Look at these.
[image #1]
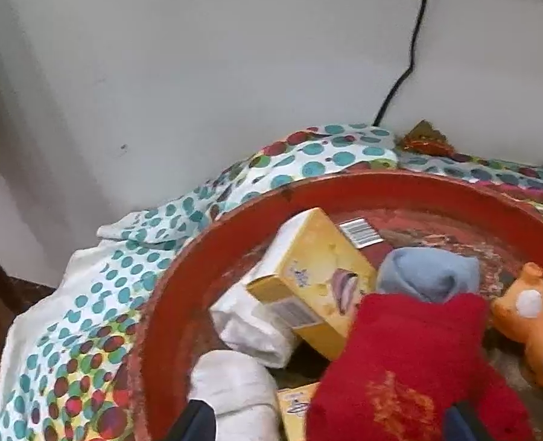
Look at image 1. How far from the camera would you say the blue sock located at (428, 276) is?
17.4 centimetres

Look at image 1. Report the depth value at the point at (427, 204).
31.4 centimetres

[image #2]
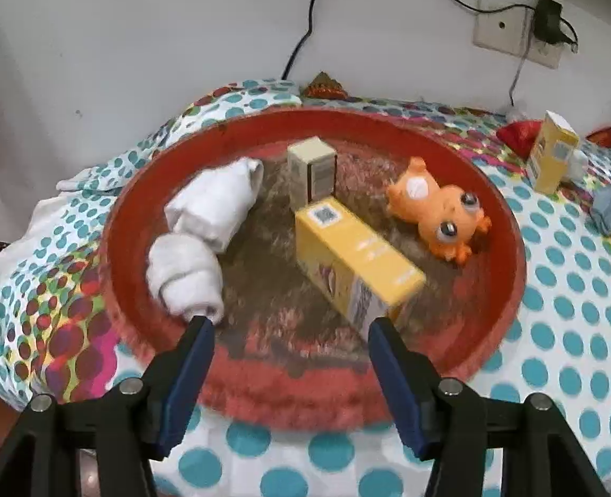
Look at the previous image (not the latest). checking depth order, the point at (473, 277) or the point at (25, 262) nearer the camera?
the point at (473, 277)

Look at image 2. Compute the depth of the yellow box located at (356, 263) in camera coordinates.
17.5 centimetres

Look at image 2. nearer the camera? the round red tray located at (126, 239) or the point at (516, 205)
the round red tray located at (126, 239)

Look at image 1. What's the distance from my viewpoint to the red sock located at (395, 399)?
11.3 centimetres

